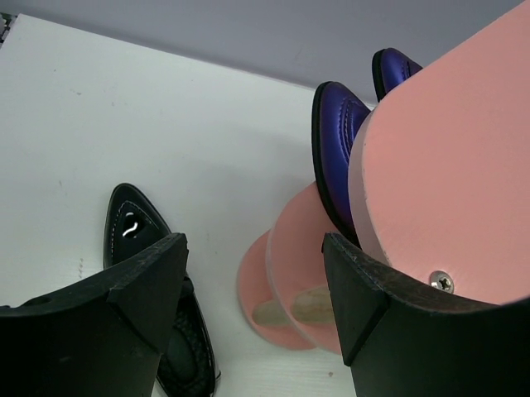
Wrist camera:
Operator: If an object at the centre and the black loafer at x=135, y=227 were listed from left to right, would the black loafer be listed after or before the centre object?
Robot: before
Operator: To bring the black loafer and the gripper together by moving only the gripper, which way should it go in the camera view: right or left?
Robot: left
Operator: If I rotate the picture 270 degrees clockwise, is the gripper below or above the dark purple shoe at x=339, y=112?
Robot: below
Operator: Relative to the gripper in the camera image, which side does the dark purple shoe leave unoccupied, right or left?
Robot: left
